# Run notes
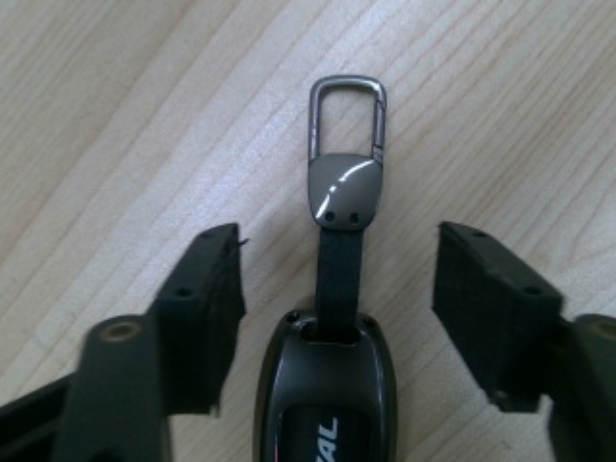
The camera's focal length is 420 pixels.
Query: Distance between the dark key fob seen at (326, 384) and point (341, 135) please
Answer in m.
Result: 0.070 metres
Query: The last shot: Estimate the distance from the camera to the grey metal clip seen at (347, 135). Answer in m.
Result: 0.122 metres
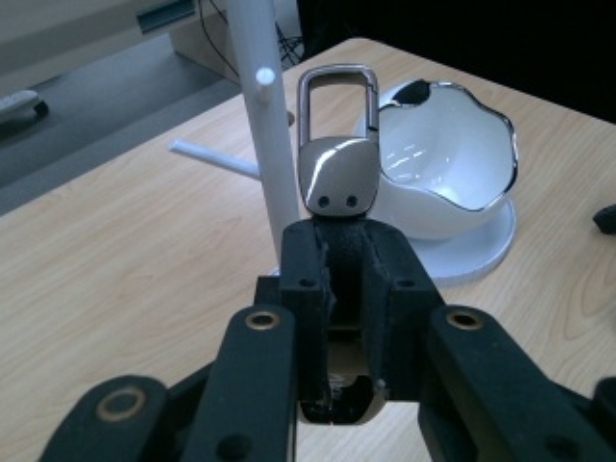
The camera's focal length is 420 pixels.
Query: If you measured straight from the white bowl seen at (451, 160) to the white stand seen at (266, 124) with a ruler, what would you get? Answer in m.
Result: 0.237 metres
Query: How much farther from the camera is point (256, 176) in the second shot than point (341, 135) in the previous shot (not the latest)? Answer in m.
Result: 0.115 metres
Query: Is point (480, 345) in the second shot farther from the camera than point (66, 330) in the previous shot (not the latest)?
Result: No
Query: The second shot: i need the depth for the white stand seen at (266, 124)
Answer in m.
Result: 0.203 metres
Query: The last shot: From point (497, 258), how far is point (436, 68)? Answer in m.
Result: 0.346 metres
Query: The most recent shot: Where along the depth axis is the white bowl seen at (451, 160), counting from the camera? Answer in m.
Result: 0.385 metres
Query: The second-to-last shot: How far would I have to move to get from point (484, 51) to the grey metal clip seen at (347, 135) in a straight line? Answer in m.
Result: 0.044 metres
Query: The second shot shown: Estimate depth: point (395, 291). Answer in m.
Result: 0.078 metres
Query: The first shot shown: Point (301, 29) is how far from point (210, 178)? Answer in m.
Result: 0.050 metres
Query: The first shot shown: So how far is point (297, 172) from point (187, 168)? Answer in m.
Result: 0.033 metres
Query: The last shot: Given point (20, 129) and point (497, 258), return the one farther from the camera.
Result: Point (20, 129)
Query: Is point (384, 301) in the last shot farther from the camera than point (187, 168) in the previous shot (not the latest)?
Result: No
